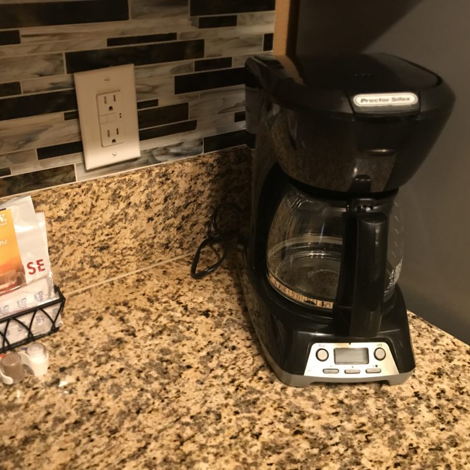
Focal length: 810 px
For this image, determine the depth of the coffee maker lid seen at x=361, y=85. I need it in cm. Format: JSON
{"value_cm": 67.7}
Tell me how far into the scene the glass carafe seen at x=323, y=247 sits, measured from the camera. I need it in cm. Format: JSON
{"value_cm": 83.5}
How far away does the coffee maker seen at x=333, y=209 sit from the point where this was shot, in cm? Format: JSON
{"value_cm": 79.0}
